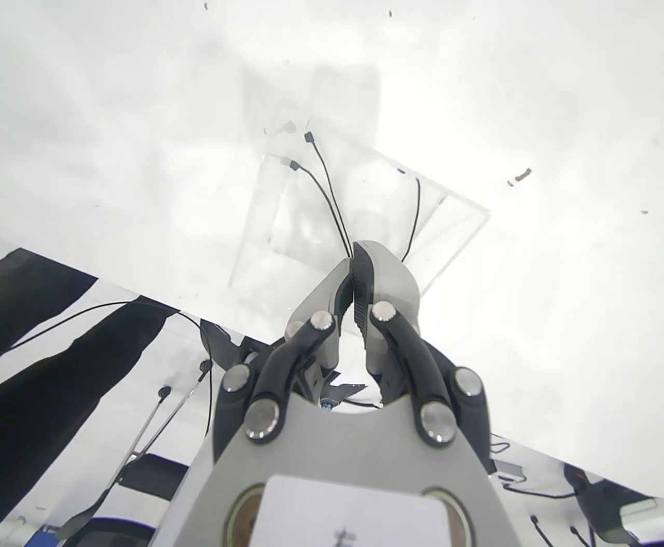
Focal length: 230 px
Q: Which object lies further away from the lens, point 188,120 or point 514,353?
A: point 514,353
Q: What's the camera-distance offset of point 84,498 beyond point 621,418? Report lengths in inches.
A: 61
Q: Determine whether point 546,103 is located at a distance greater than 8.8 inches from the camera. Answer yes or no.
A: No
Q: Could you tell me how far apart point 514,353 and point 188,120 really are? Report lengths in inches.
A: 11
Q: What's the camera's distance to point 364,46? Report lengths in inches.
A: 4
